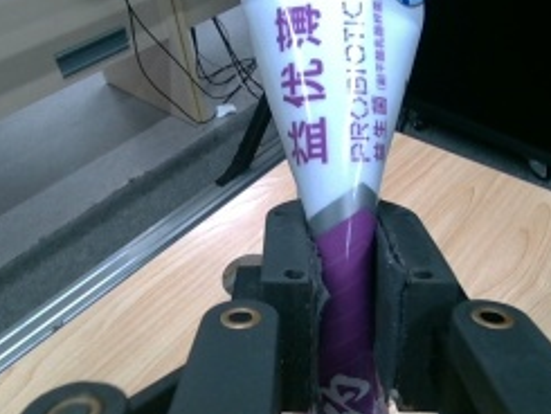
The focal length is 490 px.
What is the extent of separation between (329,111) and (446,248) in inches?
14.03

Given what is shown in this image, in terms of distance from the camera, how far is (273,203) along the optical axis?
0.48 meters

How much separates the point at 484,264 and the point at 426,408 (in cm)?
35.0

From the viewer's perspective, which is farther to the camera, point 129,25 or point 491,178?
point 129,25

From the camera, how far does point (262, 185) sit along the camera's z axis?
19.65 inches

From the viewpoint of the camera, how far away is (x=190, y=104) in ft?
5.57

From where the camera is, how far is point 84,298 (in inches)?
47.23

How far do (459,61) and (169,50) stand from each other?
86.4 cm

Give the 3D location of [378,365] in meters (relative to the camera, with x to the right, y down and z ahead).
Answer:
(0.020, 0.030, 0.091)

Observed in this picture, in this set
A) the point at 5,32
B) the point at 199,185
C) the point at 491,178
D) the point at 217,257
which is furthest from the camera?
the point at 199,185

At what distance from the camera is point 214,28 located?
6.080ft

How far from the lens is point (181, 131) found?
5.608ft

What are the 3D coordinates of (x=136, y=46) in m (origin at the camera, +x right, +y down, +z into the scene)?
(-0.404, -0.467, 1.433)

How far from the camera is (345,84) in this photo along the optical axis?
0.09 m

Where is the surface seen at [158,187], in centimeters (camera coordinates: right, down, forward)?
(-35.4, -5.8, 149.4)

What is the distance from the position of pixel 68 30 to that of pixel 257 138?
1.894 ft

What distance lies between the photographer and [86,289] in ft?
4.02

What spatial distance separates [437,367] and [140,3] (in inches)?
58.75

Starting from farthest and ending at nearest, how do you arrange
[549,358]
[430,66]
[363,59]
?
[430,66]
[363,59]
[549,358]

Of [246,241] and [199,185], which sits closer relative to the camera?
[246,241]

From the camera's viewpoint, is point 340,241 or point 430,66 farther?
point 430,66

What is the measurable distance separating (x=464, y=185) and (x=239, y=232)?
0.22 meters

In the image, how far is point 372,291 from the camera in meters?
0.09
